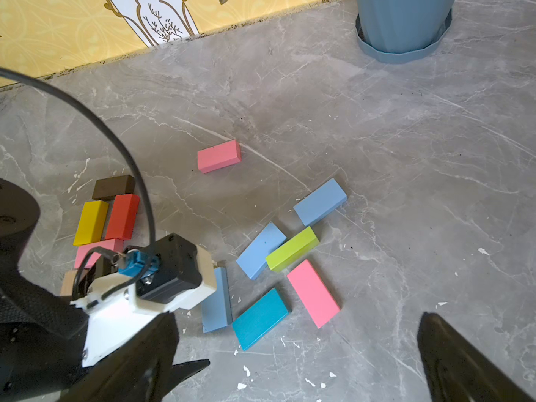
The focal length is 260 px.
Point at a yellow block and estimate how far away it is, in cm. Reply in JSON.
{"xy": [88, 235], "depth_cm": 35.6}
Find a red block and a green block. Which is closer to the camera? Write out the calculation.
Red block: at (121, 224), depth ~ 34.6 cm
Green block: at (295, 248), depth ~ 28.0 cm
Comparison: 28.0 < 34.6
Closer to the camera: green block
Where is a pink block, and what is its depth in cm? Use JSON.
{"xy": [320, 305], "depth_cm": 26.9}
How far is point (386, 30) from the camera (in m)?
0.339
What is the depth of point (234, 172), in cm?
36.9
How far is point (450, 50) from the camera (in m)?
0.374
